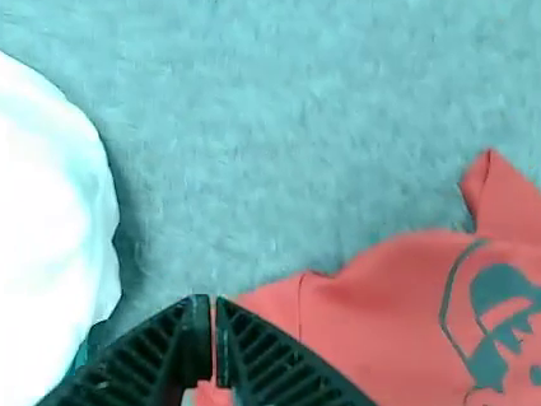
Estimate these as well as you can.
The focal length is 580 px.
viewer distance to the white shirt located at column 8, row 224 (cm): 30
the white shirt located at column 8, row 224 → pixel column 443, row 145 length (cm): 29
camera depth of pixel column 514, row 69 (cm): 44
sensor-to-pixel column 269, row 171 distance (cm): 39
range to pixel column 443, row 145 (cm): 41
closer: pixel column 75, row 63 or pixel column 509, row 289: pixel column 509, row 289
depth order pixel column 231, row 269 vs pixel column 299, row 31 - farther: pixel column 299, row 31
